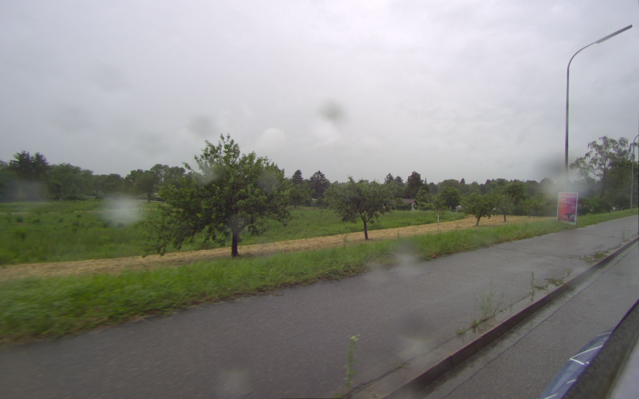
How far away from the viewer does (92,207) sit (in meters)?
78.7

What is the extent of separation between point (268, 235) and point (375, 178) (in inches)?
536

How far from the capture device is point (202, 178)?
15.7 meters

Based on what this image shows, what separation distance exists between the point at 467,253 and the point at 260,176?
505 inches

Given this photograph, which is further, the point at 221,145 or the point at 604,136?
the point at 604,136

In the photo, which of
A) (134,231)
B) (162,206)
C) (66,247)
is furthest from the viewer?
(134,231)

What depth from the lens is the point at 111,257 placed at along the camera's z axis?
23.0 metres

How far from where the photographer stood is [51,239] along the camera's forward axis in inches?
1002

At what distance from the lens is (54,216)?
173ft

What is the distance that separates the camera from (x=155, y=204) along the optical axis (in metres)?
14.9

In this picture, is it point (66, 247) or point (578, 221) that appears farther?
point (66, 247)

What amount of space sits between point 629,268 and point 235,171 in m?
13.8

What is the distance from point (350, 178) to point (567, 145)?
12.6 metres

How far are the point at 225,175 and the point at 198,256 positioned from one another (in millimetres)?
6468

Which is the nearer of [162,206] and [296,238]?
[162,206]

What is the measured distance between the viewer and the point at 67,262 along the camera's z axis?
19.8m

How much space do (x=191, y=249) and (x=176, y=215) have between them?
35.8 ft

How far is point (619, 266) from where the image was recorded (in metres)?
7.43

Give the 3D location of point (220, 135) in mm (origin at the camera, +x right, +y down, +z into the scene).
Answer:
(-5042, -3085, 17531)

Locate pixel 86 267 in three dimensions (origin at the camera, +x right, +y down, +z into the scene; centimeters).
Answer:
(-1184, 358, 1711)

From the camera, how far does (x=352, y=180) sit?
24.1 metres

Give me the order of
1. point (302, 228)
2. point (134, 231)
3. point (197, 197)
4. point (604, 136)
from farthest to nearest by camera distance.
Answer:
point (604, 136) → point (302, 228) → point (134, 231) → point (197, 197)

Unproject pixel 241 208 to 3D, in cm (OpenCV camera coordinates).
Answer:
(-317, 55, 1423)
